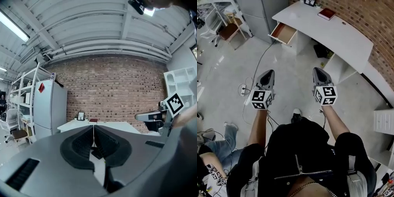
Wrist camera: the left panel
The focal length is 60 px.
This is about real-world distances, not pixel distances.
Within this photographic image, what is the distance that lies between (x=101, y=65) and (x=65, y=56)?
1116 millimetres

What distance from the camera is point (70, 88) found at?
4.562 ft

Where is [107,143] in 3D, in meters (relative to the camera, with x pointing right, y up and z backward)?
(0.013, -0.065, -0.071)

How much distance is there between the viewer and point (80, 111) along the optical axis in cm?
132.2

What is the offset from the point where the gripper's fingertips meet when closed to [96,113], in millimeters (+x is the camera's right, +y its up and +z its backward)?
(-35, -277, -1191)

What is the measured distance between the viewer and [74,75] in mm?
1423

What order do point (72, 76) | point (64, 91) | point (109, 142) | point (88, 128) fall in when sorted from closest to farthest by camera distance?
1. point (109, 142)
2. point (88, 128)
3. point (64, 91)
4. point (72, 76)

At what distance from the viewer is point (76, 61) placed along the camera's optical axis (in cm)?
147.2

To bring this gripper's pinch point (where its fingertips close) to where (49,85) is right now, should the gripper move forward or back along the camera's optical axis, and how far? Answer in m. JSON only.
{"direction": "forward", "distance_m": 0.663}

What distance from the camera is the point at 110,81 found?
4.440 feet

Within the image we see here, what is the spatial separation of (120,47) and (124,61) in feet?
1.280

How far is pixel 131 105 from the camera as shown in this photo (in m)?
1.276

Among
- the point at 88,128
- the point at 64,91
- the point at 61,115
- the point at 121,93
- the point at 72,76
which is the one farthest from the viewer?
the point at 72,76

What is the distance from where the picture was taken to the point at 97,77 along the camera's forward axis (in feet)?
4.530

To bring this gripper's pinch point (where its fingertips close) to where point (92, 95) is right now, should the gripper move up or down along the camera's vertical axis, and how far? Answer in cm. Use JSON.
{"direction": "up", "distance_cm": 11.9}

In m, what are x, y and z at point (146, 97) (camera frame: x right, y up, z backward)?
(1.223, 0.011, -1.268)

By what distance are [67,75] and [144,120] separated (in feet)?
5.886

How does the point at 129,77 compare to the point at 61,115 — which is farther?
the point at 129,77

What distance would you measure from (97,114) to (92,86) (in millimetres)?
686

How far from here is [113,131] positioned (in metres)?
0.081

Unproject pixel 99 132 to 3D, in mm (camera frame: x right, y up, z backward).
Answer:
(2, -57, -89)

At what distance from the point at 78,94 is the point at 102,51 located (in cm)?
136.6

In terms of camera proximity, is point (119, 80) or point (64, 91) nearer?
point (64, 91)

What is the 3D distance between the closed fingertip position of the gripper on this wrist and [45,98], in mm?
1100

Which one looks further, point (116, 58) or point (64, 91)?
point (116, 58)

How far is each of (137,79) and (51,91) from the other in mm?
1878

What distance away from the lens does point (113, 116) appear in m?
1.276
